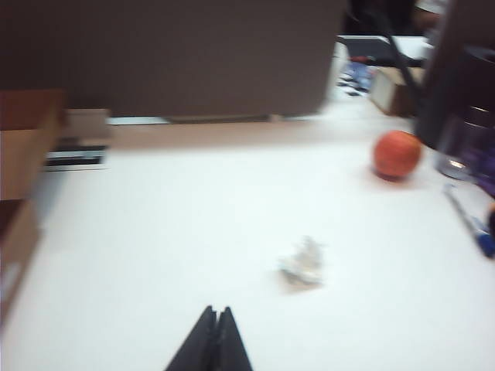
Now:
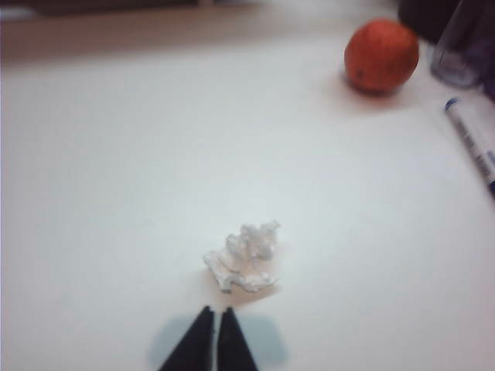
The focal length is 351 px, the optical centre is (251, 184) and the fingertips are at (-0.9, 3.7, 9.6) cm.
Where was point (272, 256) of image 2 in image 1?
[321, 265]
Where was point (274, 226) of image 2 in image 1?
[323, 245]
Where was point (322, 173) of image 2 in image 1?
[355, 222]
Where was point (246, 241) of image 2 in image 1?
[308, 245]
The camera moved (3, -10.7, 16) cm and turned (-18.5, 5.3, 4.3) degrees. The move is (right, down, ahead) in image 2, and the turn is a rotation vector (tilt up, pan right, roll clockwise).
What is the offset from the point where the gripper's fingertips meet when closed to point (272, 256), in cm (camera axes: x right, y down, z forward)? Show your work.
Match in image 1: (321, 265)
Lens distortion: small
With the camera's turn undone = (321, 265) rotated by (18.5, -5.3, -4.3) degrees = (288, 146)
Shift in y = 146 - 256 = -110 px
Pixels from centre = 146 - 184 = -38 px
Depth = (focal length * move down - pixels from centre * move ahead) / shift = (351 * (-10.7) - (-38) * 16) / (-110) = (-3755.7 - (-608)) / (-110) = -3147.7 / (-110) = 28.6 cm
Right of the camera = (x - centre x) * depth / focal length = (272 - 251) * 28.6 / 351 = 1.7 cm
Down from the camera = (y - centre y) * depth / focal length = (256 - 184) * 28.6 / 351 = 5.9 cm
Offset = (right, down, depth) - fingertips = (1.7, 5.9, 28.6) - (-0.9, 3.7, 9.6) = (2.6, 2.2, 19.0) cm
Between the fingers? no
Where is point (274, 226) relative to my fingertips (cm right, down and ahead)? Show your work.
Match in image 1: (323, 245)
Lens distortion: small
With the camera's turn undone = (323, 245) rotated by (18.5, -5.3, -4.3) degrees = (289, 126)
Shift in y = 126 - 226 = -100 px
Pixels from centre = 126 - 184 = -58 px
Depth = (focal length * move down - pixels from centre * move ahead) / shift = (351 * (-10.7) - (-58) * 16) / (-100) = (-3755.7 - (-928)) / (-100) = -2827.7 / (-100) = 28.3 cm
Right of the camera = (x - centre x) * depth / focal length = (274 - 251) * 28.3 / 351 = 1.9 cm
Down from the camera = (y - centre y) * depth / focal length = (226 - 184) * 28.3 / 351 = 3.4 cm
Offset = (right, down, depth) - fingertips = (1.9, 3.4, 28.3) - (-0.9, 3.7, 9.6) = (2.8, -0.3, 18.7) cm
Between the fingers? no
